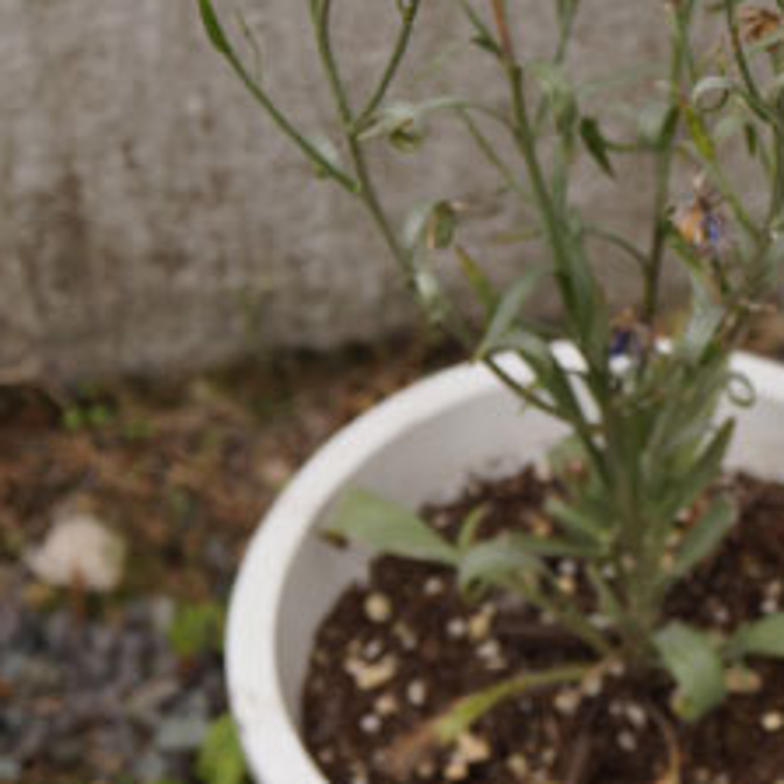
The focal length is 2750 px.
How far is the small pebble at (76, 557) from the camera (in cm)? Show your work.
Edge pixels: (26, 557), (126, 557)
Real size ≈ 3.1 cm
Apparent size = 126 - 26 = 100 px
Distance from the camera = focal length × real size / apparent size = 2750 × 3.1 / 100 = 85.2 cm
